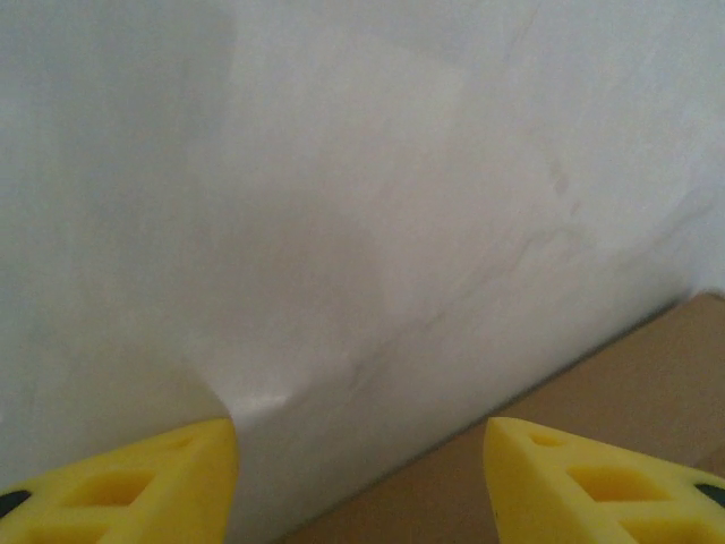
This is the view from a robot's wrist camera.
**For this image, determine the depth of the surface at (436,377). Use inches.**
4.4 in from the camera.

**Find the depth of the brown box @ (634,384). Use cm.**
Depth: 11.9 cm.

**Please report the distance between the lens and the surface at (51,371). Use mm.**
Its depth is about 73 mm.

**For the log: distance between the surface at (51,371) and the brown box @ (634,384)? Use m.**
It comes to 0.134 m.

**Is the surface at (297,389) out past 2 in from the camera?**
Yes

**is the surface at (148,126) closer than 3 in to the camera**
Yes

